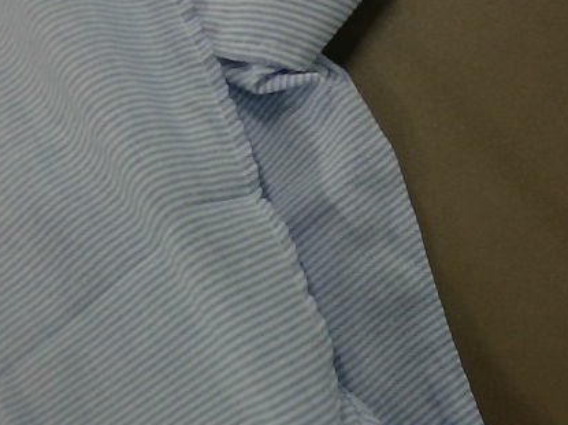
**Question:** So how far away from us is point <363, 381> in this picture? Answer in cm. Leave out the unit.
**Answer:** 19.6

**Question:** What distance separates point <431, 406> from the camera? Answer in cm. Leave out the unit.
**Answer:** 18.9

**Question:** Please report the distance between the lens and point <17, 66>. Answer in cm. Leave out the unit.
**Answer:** 22.6

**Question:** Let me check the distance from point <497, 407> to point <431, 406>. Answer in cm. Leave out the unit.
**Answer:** 2.0

